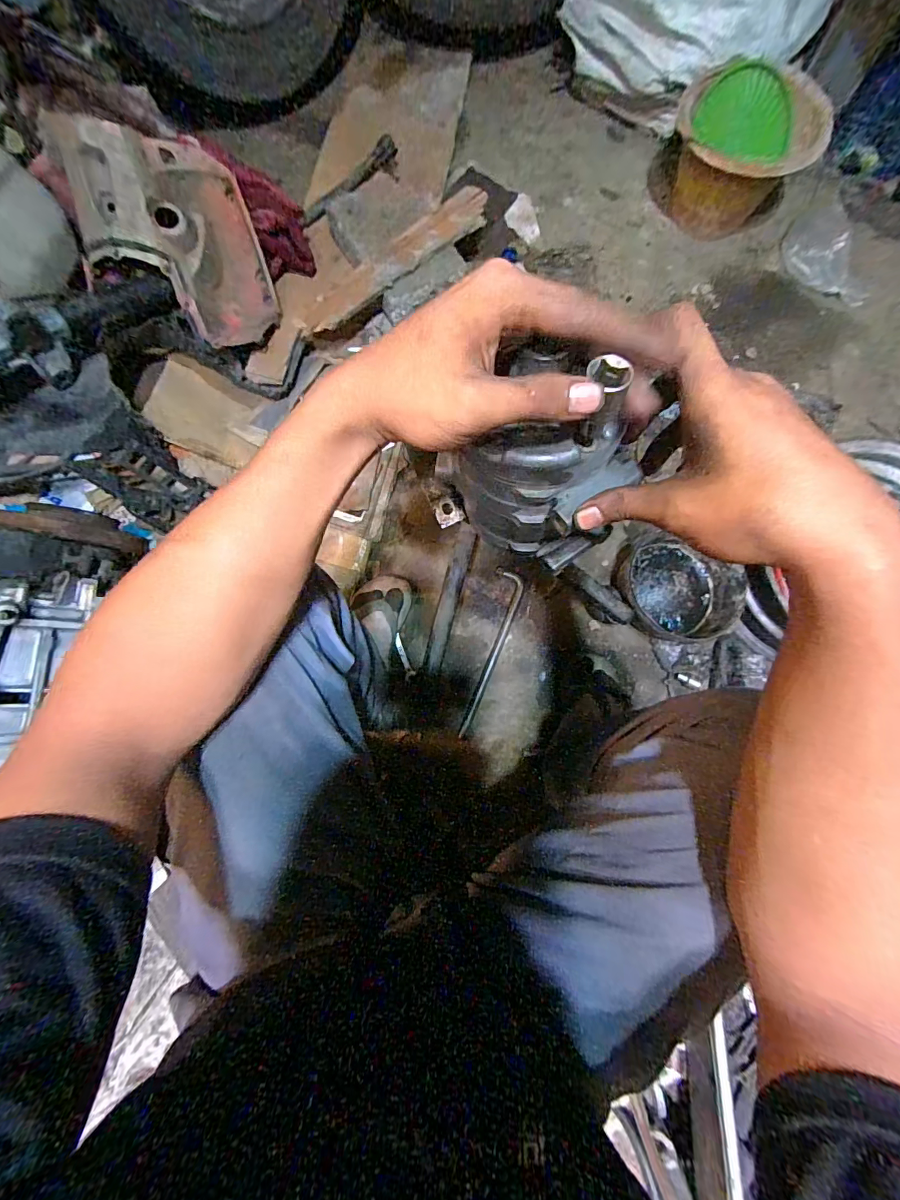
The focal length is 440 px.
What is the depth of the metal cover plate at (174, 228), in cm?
74.0
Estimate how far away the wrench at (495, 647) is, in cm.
80.0
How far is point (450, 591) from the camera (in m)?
0.72
